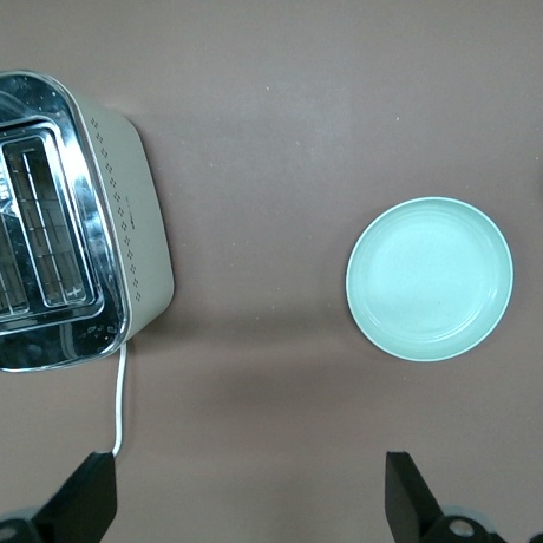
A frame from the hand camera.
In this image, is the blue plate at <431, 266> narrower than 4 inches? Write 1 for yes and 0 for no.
0
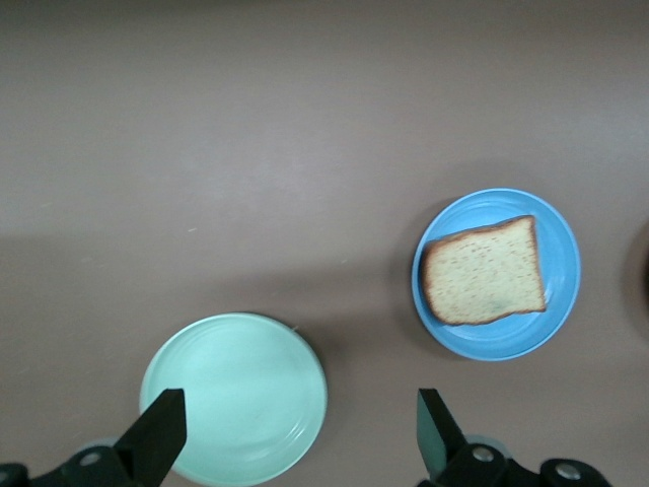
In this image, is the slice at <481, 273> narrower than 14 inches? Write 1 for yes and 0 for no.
1
